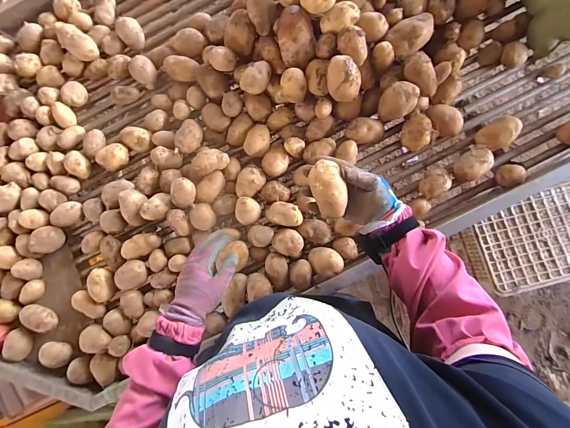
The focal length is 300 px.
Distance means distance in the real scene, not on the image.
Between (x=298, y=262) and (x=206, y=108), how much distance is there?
401mm

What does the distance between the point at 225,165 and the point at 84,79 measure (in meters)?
0.456

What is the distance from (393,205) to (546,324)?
5.011 ft

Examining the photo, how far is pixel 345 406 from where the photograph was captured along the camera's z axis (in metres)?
0.258

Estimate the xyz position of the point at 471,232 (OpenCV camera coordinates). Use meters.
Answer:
(0.737, 0.073, 1.185)

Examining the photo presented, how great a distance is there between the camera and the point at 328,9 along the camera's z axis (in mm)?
580

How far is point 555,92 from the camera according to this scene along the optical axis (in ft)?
2.170

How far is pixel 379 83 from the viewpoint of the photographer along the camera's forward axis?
650 millimetres

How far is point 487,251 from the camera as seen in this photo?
3.835 feet

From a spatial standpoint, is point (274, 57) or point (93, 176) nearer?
point (274, 57)

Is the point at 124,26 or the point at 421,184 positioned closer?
the point at 421,184

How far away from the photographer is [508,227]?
1191 mm

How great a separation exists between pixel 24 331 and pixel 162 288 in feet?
1.136

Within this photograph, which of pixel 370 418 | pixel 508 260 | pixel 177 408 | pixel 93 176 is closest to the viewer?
pixel 370 418

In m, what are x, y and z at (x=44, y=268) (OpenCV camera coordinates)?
(-0.571, 0.128, 0.711)

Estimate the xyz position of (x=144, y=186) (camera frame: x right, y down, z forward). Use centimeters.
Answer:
(-31.7, -6.1, 67.8)

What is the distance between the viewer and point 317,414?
0.258 metres

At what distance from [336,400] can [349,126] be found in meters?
0.534

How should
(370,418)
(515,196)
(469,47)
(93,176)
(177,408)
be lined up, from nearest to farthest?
(370,418) < (177,408) < (515,196) < (469,47) < (93,176)

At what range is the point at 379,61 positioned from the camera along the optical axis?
2.000ft

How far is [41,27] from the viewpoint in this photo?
775mm

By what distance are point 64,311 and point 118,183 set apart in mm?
327

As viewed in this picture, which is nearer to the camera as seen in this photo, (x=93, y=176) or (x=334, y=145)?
(x=334, y=145)
